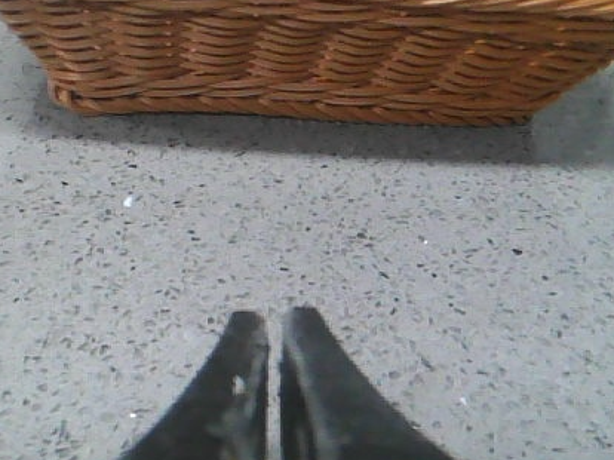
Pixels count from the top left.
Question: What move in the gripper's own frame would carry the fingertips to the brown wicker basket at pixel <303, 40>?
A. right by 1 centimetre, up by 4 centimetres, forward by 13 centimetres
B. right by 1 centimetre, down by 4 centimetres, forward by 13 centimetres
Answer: A. right by 1 centimetre, up by 4 centimetres, forward by 13 centimetres

